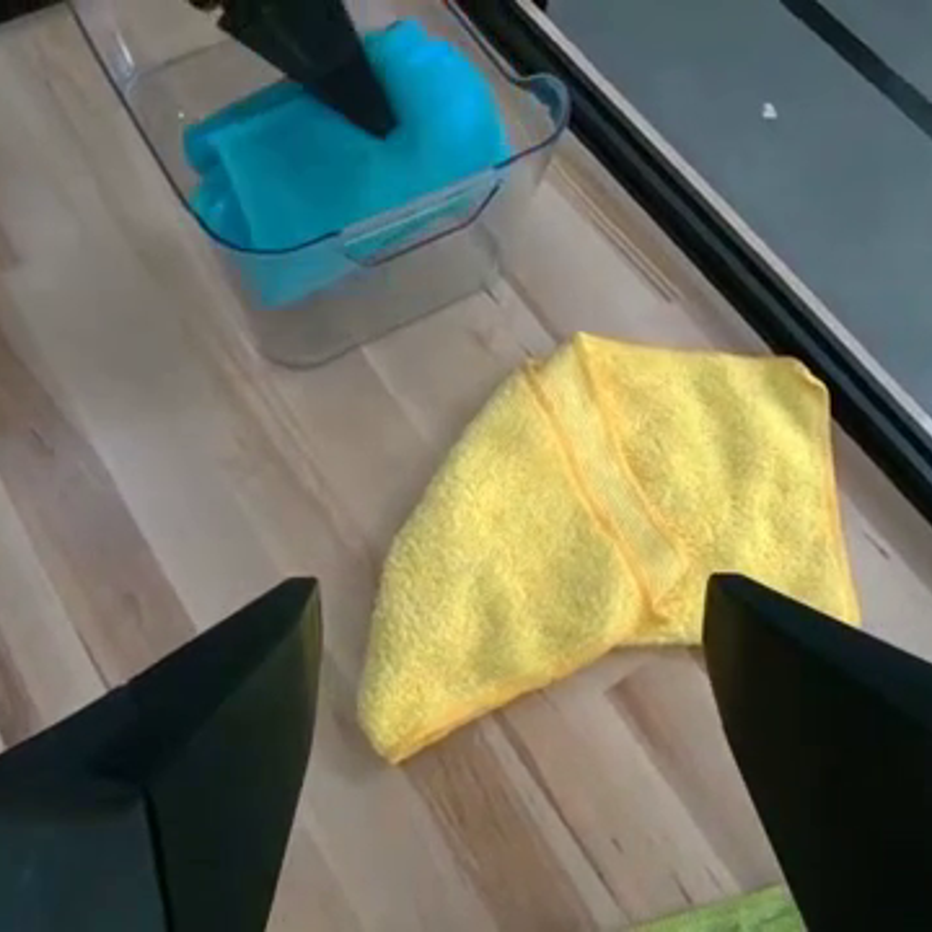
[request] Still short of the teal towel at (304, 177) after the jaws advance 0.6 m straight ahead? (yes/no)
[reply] No.
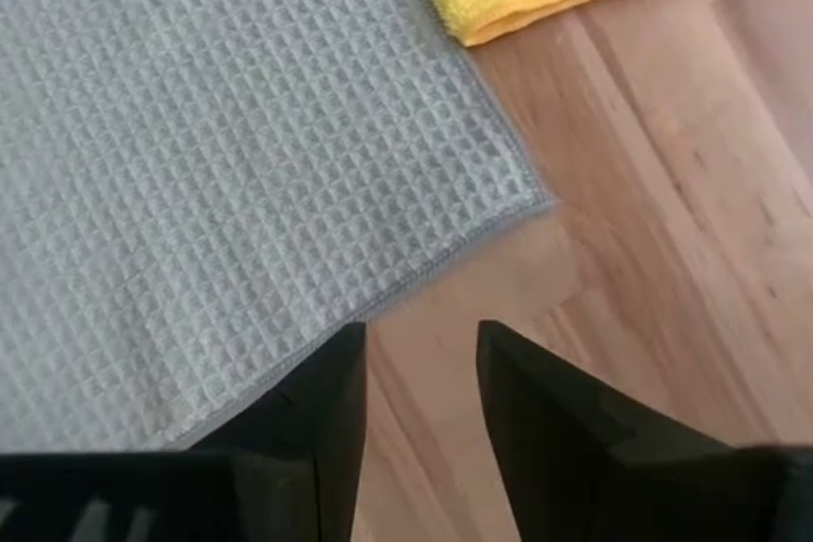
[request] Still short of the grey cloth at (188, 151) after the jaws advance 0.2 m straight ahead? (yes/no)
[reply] No.
